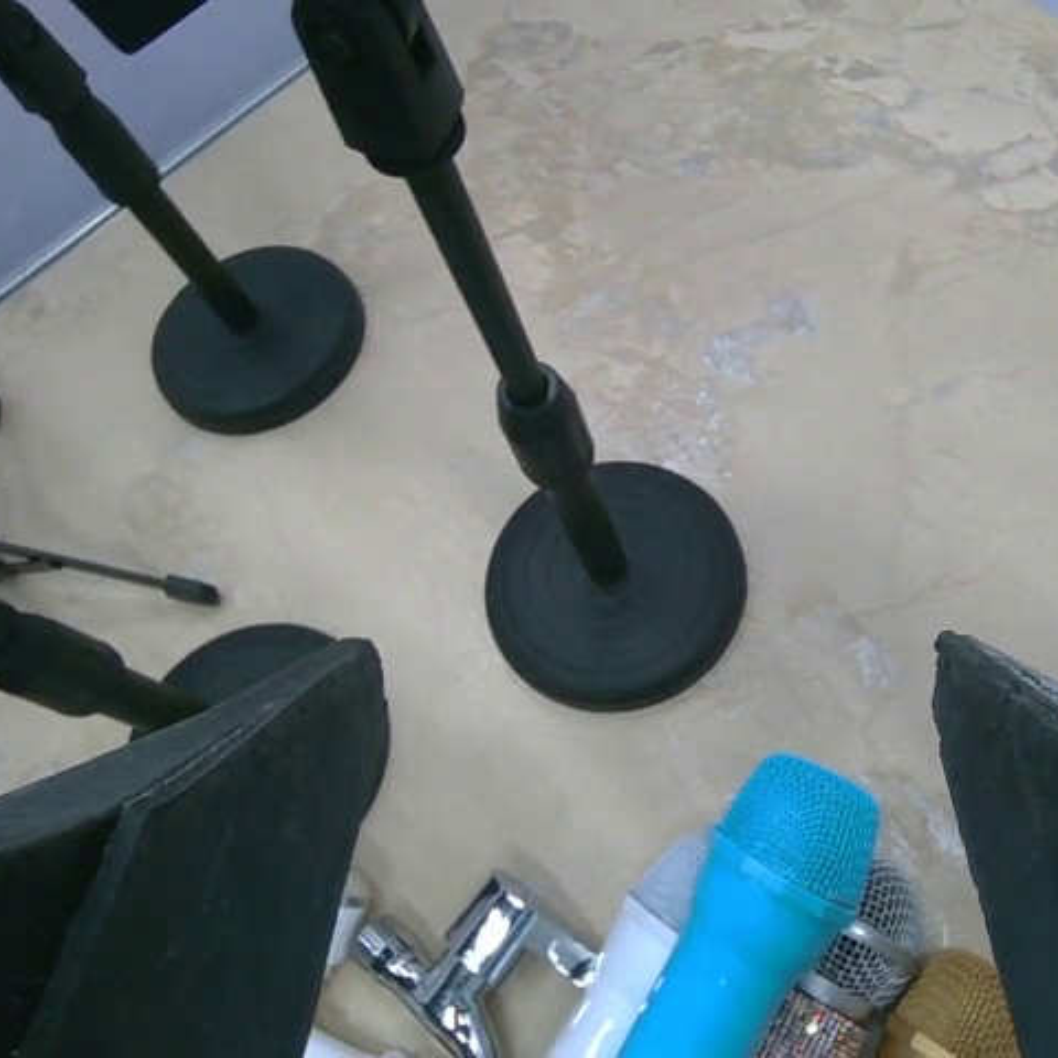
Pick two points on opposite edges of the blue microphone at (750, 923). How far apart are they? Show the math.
Real size ≈ 3.9 cm
Opposite edges: (695, 901), (824, 954)
Size in the image = √((824 − 695)² + (954 − 901)²) = 139 px
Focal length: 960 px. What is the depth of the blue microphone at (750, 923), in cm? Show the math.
Distance = focal length × real size ÷ size in the image = 960 × 3.9 ÷ 139 = 26.9 cm
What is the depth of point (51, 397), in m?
0.50
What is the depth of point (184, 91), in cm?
59.5
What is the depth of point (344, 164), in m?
0.54
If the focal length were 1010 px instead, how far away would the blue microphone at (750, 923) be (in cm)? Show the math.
Distance = focal length × real size ÷ size in the image = 1010 × 3.9 ÷ 139 = 28.3 cm
